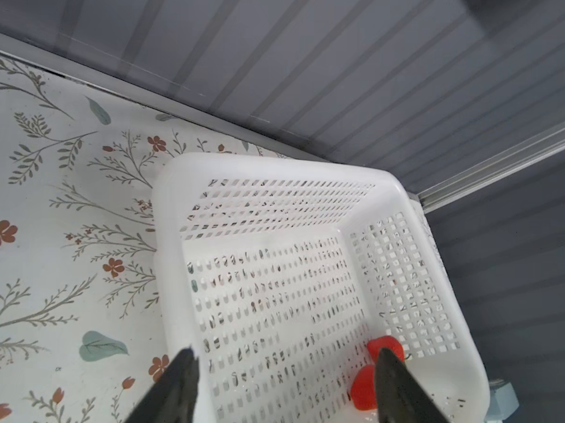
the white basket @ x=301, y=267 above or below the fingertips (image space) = above
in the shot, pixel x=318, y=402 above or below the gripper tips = below
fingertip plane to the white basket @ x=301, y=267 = 237 mm
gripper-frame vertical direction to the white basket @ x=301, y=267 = down
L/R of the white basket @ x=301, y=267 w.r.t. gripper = right
